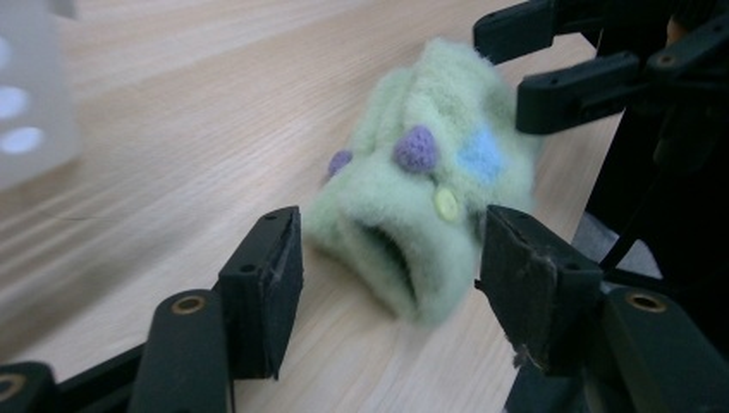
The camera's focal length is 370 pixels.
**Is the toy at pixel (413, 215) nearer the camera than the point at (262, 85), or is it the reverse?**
the toy at pixel (413, 215)

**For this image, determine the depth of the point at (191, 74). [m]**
0.152 metres

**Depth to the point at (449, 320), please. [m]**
0.156 metres

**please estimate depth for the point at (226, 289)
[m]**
0.067 metres

